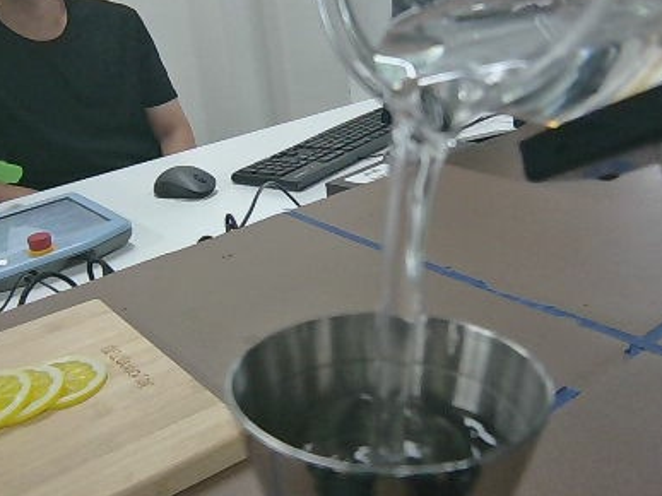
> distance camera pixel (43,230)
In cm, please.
106.7 cm
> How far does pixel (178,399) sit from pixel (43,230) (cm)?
67.3 cm
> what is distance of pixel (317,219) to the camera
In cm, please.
78.3 cm
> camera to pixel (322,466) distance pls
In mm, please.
98 mm
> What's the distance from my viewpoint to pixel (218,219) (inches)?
44.3 in
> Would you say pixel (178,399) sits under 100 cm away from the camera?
Yes
